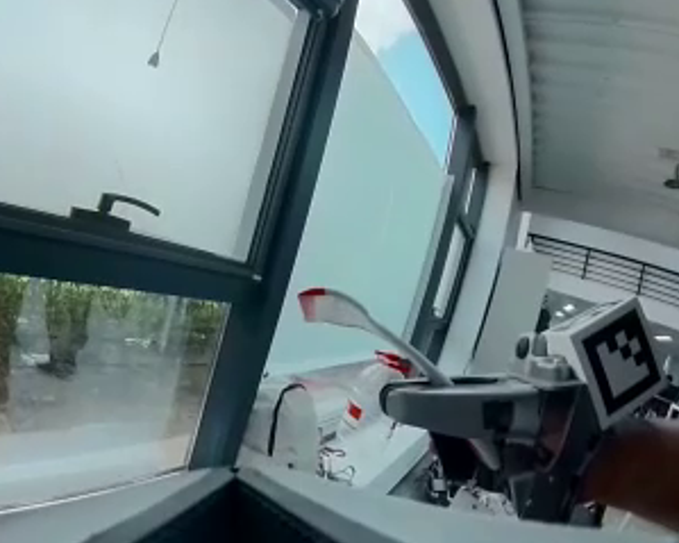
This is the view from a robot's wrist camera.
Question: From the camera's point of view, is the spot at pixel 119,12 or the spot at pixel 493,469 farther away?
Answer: the spot at pixel 119,12

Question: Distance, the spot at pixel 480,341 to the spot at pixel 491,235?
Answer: 0.95 m

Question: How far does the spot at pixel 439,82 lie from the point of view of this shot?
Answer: 2.12 m

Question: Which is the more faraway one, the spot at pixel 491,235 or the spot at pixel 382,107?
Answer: the spot at pixel 491,235

